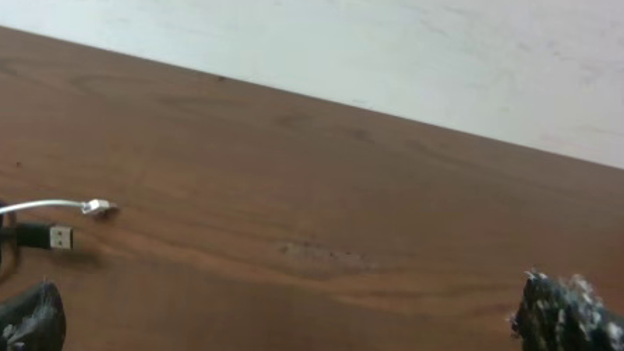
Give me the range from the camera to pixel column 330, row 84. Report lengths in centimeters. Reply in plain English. The estimated depth of pixel column 330, row 84 from the camera is 61.4cm.
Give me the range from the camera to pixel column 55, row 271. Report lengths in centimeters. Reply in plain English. The estimated depth of pixel column 55, row 271 from the camera is 28.7cm.
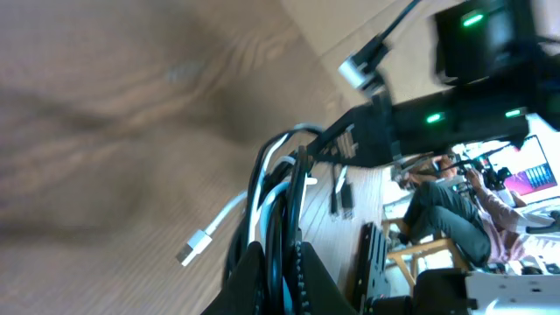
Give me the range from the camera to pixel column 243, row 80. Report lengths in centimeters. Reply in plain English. The estimated depth of pixel column 243, row 80 from the camera is 48.3cm.
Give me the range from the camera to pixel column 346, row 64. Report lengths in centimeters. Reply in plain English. The estimated depth of pixel column 346, row 64 from the camera is 30.8cm.
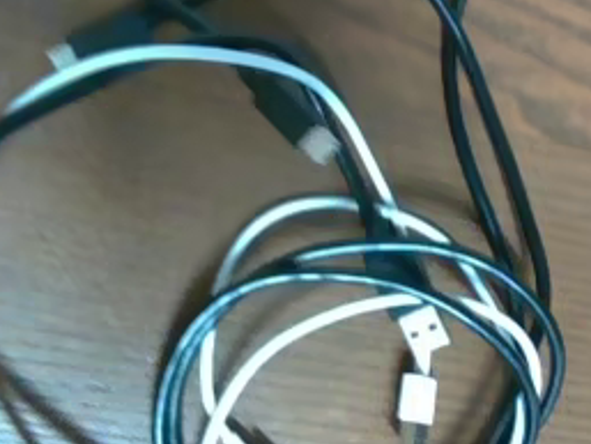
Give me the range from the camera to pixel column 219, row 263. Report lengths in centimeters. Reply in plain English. The estimated depth of pixel column 219, row 263 from the camera is 21.7cm.
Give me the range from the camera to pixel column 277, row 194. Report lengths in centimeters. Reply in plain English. The estimated depth of pixel column 277, row 194 from the camera is 22.2cm.
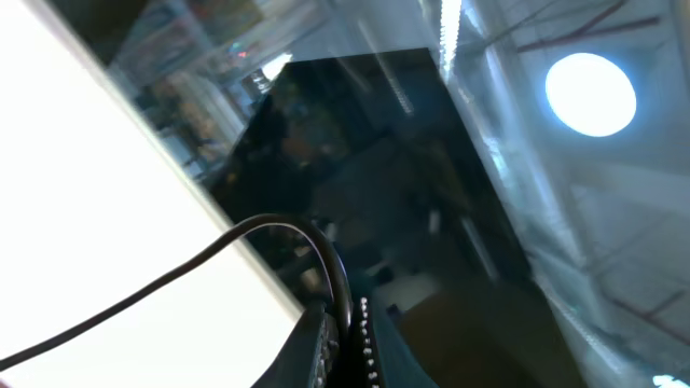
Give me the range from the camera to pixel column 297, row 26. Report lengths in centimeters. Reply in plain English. The estimated depth of pixel column 297, row 26 from the camera is 62.4cm.
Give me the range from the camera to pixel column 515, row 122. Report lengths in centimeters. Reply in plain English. The estimated depth of pixel column 515, row 122 from the camera is 107.5cm.
